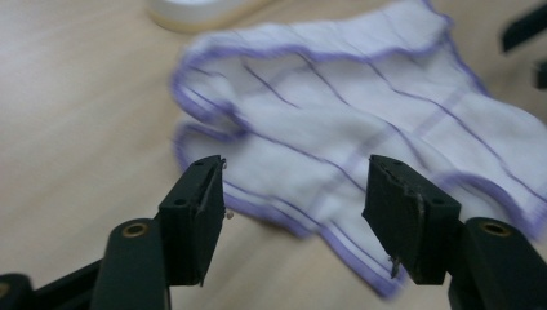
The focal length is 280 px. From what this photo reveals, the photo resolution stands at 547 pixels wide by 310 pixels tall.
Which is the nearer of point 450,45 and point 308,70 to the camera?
point 308,70

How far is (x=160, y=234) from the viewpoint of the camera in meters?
0.065

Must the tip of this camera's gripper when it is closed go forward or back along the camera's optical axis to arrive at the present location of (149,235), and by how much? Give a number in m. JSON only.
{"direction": "back", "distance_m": 0.051}

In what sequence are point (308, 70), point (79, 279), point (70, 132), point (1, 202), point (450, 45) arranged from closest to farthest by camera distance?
point (79, 279), point (1, 202), point (70, 132), point (308, 70), point (450, 45)

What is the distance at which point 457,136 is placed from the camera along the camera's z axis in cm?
19.9

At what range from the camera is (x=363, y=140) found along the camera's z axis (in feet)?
0.596

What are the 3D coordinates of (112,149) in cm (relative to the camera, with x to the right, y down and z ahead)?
(-9.2, -0.3, 15.9)

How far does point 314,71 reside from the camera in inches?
8.19

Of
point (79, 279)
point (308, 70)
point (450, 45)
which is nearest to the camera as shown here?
point (79, 279)

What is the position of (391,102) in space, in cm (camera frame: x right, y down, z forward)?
(8.8, -3.9, 20.8)

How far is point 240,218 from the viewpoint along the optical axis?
0.493 feet

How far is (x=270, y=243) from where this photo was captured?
0.479 ft

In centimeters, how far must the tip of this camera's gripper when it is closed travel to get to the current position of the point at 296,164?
5.7

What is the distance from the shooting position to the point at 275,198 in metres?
0.158

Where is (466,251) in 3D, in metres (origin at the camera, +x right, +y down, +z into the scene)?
(0.042, 0.021, 0.061)

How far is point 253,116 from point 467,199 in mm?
144

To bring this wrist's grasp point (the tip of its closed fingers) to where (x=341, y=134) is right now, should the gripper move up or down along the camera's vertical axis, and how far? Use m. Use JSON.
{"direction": "up", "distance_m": 0.020}

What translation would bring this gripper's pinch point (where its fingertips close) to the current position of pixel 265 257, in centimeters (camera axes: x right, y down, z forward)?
(-1.4, 4.5, 2.9)

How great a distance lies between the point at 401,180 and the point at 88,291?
84 millimetres

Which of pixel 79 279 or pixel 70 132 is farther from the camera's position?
pixel 70 132

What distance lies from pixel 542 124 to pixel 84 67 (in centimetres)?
33.4

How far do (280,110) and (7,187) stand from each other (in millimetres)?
153

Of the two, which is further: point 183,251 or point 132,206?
point 132,206

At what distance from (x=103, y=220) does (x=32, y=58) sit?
12.6cm

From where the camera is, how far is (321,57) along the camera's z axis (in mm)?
210

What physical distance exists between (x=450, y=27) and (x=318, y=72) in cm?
15.9

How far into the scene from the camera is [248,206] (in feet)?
0.504
